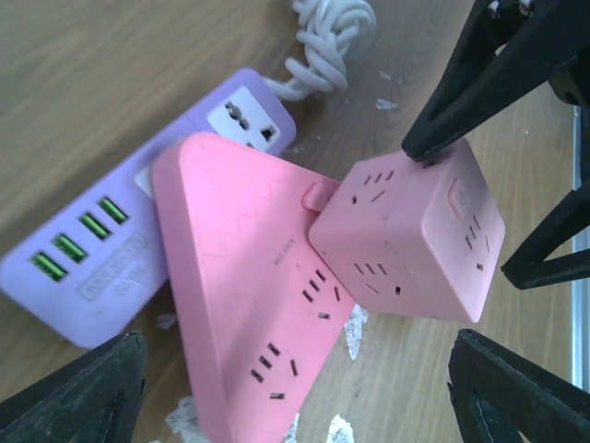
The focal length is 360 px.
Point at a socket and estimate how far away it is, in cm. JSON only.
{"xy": [263, 308], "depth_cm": 15.2}
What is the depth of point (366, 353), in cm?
20.9
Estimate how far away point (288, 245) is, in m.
0.165
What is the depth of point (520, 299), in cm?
27.1
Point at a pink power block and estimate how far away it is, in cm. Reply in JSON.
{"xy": [408, 233], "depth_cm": 12.9}
